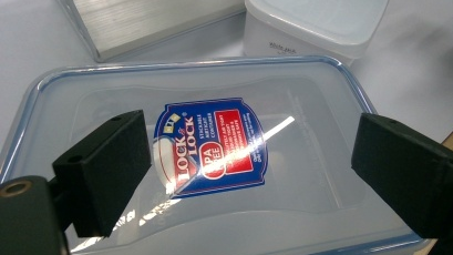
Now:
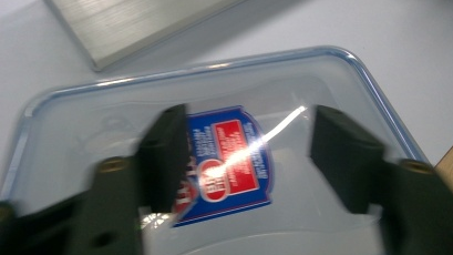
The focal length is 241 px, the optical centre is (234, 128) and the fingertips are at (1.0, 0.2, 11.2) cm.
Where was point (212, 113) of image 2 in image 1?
[214, 102]
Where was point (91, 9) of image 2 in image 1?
[99, 3]
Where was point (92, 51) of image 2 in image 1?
[97, 42]
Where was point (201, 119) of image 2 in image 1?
[203, 106]
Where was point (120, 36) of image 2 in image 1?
[125, 31]
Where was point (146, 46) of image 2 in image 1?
[150, 42]
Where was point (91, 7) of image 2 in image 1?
[99, 1]
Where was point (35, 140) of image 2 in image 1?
[41, 111]
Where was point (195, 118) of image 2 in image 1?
[198, 104]
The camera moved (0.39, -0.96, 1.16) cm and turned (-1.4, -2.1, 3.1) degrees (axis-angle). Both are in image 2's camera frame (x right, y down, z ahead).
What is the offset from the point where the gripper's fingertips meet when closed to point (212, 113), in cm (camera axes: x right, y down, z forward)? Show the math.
Match in image 1: (214, 102)
Lens distortion: small
Without the rotation = (214, 102) rotated by (1.4, 2.1, -3.1) degrees = (221, 97)
Disparity in y = 97 − 113 = -16 px
Pixels from centre = 97 − 128 = -31 px
Depth = (focal length × move down − pixels from centre × move ahead) ÷ disparity = (241 × (-0.96) − (-31) × 1.16) ÷ (-16) = (-231.36 − (-35.96)) ÷ (-16) = -195.4 ÷ (-16) = 12.2 cm
Right of the camera = (x − centre x) × depth ÷ focal length = (212 − 234) × 12.2 ÷ 241 = -1.1 cm
Down from the camera = (y − centre y) × depth ÷ focal length = (113 − 128) × 12.2 ÷ 241 = -0.8 cm
From the fingertips = (right, down, depth) − fingertips = (-1.1, -0.8, 12.2) − (1.0, 0.2, 11.2) = (-2.1, -1.0, 1.0) cm
Would closing now pinch that exact spot? maybe
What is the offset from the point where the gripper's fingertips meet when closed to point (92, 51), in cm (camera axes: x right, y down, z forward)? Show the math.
Match in image 1: (97, 42)
Lens distortion: small
Without the rotation = (97, 42) rotated by (1.4, 2.1, -3.1) degrees = (103, 44)
Disparity in x = 103 − 92 = 11 px
Pixels from centre = 103 − 234 = -131 px
Depth = (focal length × move right − pixels from centre × move ahead) ÷ disparity = (241 × 0.39 − (-131) × 1.16) ÷ 11 = (93.99 − (-151.96)) ÷ 11 = 245.95 ÷ 11 = 22.4 cm
Right of the camera ≈ -13.4 cm
Down from the camera ≈ -7.2 cm
From the fingertips = (right, down, depth) − fingertips = (-13.4, -7.2, 22.4) − (1.0, 0.2, 11.2) = (-14.4, -7.4, 11.2) cm
Would closing now pinch that exact spot? no
